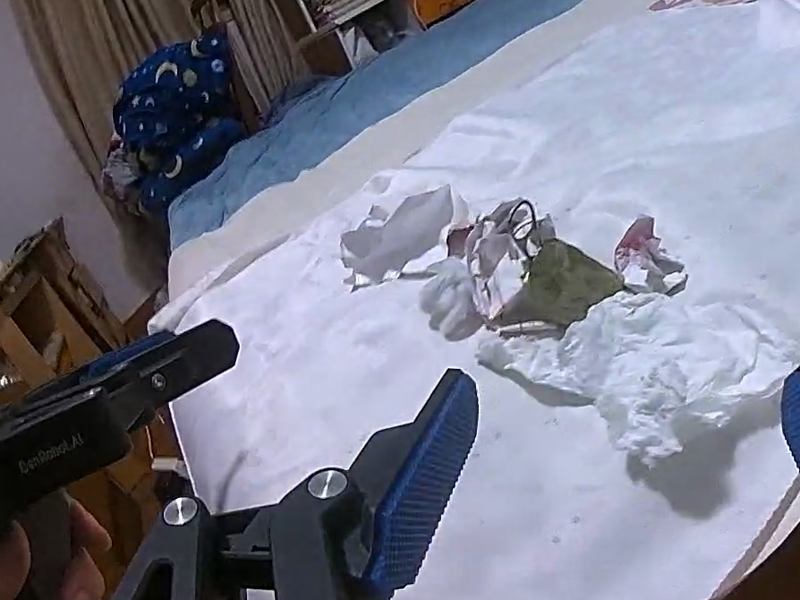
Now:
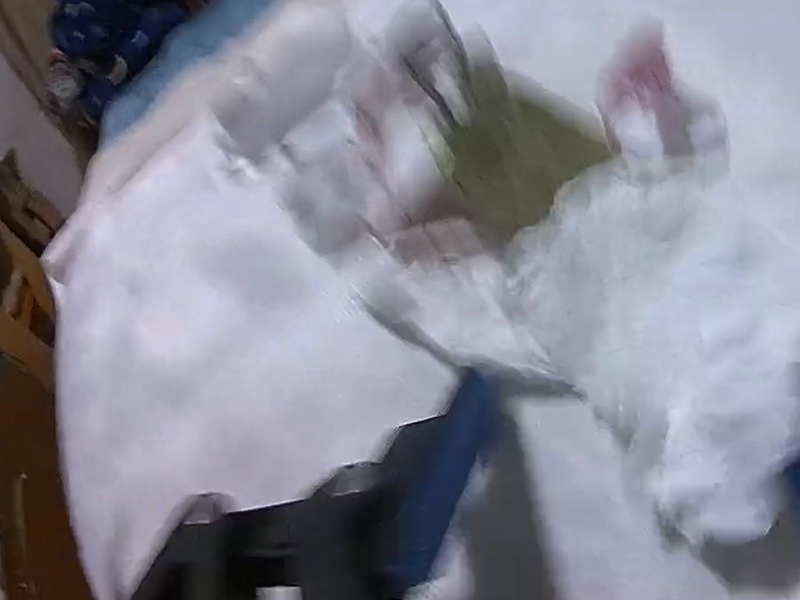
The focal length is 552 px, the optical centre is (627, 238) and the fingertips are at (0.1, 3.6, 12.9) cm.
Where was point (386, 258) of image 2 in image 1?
[496, 331]
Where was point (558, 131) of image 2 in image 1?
[591, 277]
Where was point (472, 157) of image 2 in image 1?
[546, 289]
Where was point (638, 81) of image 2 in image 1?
[638, 252]
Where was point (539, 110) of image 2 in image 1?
[581, 266]
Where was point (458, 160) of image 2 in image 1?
[538, 290]
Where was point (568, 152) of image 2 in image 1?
[596, 289]
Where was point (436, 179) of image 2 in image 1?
[525, 299]
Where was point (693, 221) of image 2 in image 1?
[659, 323]
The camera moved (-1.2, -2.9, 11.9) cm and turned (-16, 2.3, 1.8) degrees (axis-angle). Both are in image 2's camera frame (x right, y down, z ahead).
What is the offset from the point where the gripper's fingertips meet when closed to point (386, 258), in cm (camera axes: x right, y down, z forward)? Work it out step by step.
Same point in image 1: (496, 331)
Lens distortion: too large to triangulate
Depth by eye ~ 13.5 cm
Right of the camera ~ -6.3 cm
Down from the camera ~ 0.5 cm
Offset = (right, down, depth) - fingertips = (-6.3, 0.5, 13.5) - (0.1, 3.6, 12.9) = (-6.4, -3.1, 0.6) cm
Between the fingers? no
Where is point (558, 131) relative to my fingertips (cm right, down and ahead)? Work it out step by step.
Same point in image 1: (591, 277)
Lens distortion: too large to triangulate
Depth by eye ~ 15.7 cm
Right of the camera = (x - centre x) * depth / focal length = (558 - 627) * 15.7 / 552 = -2.0 cm
Down from the camera = (y - centre y) * depth / focal length = (131 - 238) * 15.7 / 552 = -3.0 cm
Offset = (right, down, depth) - fingertips = (-2.0, -3.0, 15.7) - (0.1, 3.6, 12.9) = (-2.1, -6.6, 2.8) cm
Between the fingers? no
